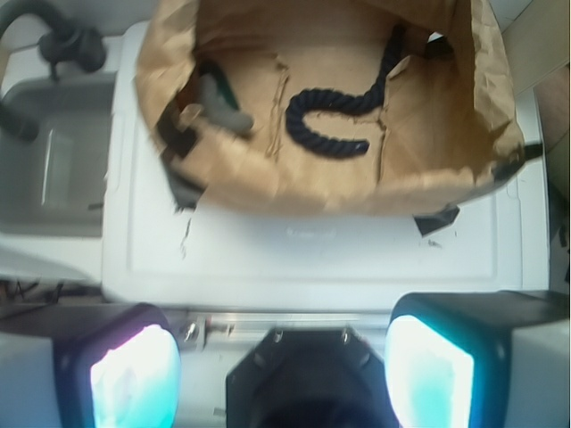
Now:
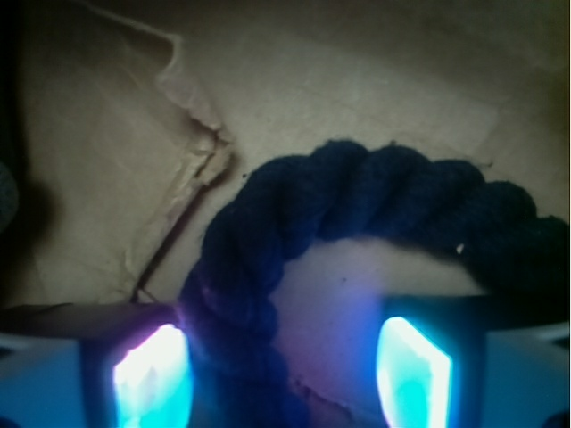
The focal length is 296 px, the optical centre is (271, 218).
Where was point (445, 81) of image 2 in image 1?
[319, 45]
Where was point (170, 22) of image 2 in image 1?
[263, 53]
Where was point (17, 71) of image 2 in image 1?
[230, 74]
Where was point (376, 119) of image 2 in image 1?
[309, 57]
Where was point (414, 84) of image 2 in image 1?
[313, 48]
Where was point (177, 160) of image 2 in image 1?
[277, 78]
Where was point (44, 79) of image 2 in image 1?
[239, 73]
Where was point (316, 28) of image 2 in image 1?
[292, 45]
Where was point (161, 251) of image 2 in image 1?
[280, 96]
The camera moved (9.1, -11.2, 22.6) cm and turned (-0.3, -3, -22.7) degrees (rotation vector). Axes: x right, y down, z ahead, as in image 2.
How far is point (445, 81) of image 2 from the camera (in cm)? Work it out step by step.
Match in image 1: (319, 45)
Lens distortion: too large to triangulate
Depth by eye: about 5.4 cm
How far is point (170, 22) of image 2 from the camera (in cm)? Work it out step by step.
Match in image 1: (263, 53)
Lens distortion: too large to triangulate
Depth by eye: about 5.7 cm
